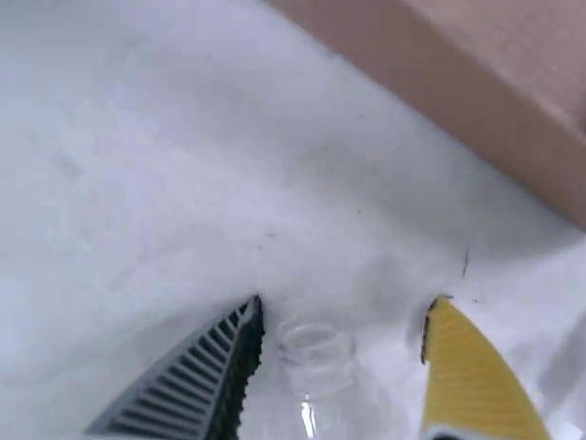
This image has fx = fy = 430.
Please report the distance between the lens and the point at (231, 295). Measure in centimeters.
It's roughly 13.0 cm from the lens.
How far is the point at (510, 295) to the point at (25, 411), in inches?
About 6.2 in.
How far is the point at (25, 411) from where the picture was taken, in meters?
Around 0.127 m.
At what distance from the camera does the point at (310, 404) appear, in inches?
Looks like 5.6 in.
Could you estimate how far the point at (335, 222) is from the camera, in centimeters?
13.0 cm, roughly.
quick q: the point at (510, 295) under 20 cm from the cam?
yes
